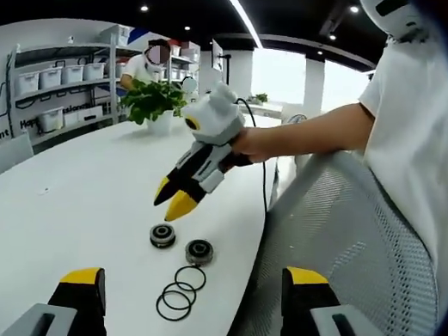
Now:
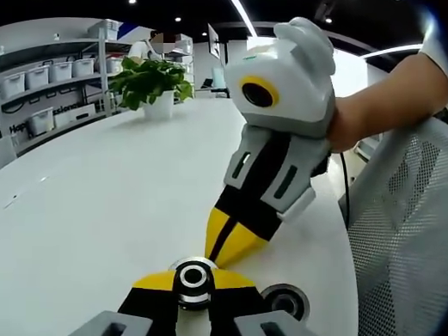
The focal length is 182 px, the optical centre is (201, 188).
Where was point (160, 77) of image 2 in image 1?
[162, 99]
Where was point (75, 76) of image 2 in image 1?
[85, 79]
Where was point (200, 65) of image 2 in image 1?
[205, 74]
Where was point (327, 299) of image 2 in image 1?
[231, 257]
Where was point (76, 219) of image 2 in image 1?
[101, 205]
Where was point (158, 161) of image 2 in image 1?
[154, 172]
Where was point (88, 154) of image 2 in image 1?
[103, 161]
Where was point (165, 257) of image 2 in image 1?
[151, 225]
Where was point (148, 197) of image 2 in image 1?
[146, 195]
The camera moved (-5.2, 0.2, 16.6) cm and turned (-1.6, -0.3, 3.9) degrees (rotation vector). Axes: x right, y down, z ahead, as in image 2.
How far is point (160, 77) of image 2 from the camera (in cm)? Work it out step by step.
In image 1: (162, 99)
Lens distortion: too large to triangulate
Depth by eye ~ 61.5 cm
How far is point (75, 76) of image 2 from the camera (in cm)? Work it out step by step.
In image 1: (85, 79)
Lens distortion: too large to triangulate
Depth by eye ~ 148.5 cm
